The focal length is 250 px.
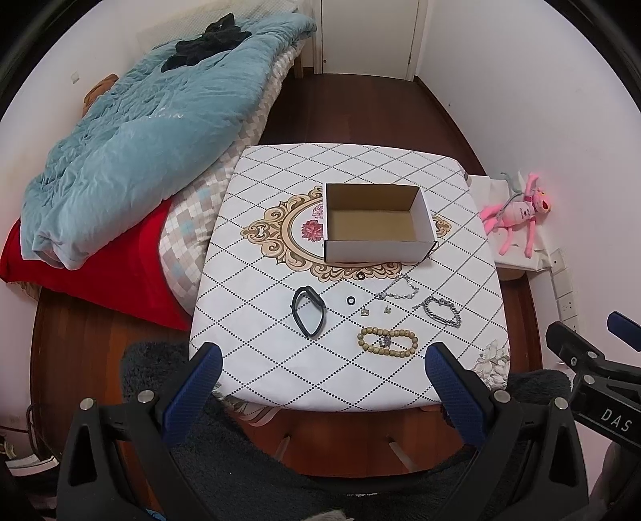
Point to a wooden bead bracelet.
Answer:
[388,341]

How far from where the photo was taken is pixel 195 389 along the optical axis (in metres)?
0.08

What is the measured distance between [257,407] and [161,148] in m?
0.51

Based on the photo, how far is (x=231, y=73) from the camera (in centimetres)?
51.5

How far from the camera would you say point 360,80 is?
1.64 metres

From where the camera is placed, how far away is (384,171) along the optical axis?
0.51 meters

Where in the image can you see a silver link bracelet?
(443, 311)

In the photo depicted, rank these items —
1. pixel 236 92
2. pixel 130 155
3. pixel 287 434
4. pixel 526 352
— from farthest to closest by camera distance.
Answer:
pixel 526 352, pixel 287 434, pixel 236 92, pixel 130 155

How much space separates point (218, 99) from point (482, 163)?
4.276 feet

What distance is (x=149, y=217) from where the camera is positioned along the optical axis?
38.7cm

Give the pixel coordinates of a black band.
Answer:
(307, 311)

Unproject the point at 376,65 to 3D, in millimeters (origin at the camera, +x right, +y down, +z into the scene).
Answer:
(485, -1863, 1601)

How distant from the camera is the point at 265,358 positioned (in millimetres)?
351

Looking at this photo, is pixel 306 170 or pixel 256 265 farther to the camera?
pixel 306 170

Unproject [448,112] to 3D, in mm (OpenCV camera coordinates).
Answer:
(893, -1137, 1310)

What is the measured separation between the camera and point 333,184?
0.41 meters

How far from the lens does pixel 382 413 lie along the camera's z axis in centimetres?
68.8

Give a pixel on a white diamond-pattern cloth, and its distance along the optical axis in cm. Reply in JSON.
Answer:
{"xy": [281, 361], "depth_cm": 35.0}

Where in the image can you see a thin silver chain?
(399, 289)

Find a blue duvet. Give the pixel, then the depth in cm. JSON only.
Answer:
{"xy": [132, 132], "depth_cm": 34.5}

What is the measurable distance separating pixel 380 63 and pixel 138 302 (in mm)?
2439

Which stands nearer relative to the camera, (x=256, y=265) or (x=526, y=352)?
(x=256, y=265)

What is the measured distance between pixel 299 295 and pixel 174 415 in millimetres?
332
